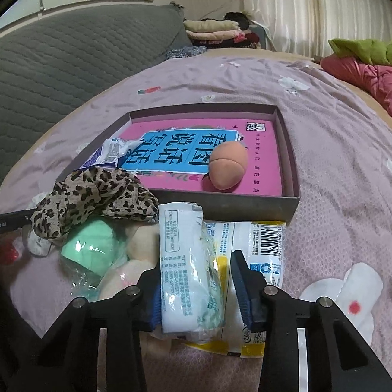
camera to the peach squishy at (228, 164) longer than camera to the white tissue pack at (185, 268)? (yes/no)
yes
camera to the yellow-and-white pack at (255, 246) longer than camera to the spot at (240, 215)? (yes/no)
no
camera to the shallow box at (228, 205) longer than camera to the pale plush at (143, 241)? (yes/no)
yes
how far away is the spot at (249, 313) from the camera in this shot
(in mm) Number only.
64
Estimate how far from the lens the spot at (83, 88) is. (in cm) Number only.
60.1
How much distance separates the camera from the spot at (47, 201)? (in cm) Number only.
10.5
